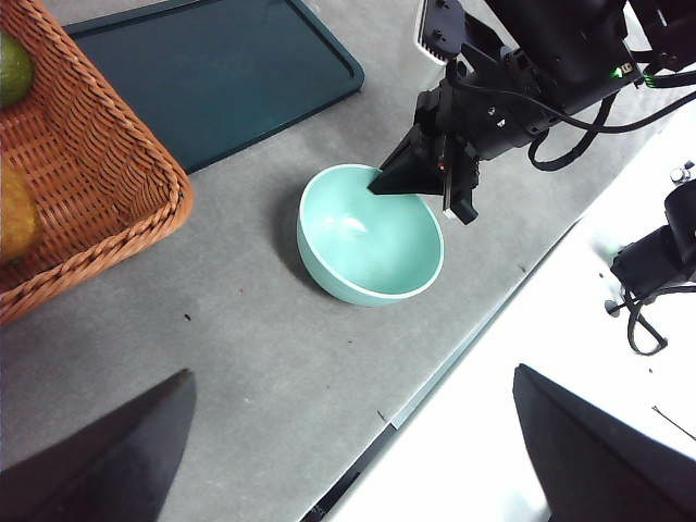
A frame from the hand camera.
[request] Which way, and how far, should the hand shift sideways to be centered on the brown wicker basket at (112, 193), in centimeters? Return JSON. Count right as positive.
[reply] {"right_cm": -17.3}
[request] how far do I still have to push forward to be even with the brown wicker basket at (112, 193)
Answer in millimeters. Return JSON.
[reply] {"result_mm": 241}
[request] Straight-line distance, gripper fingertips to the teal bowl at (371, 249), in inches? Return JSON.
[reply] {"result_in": 12.2}
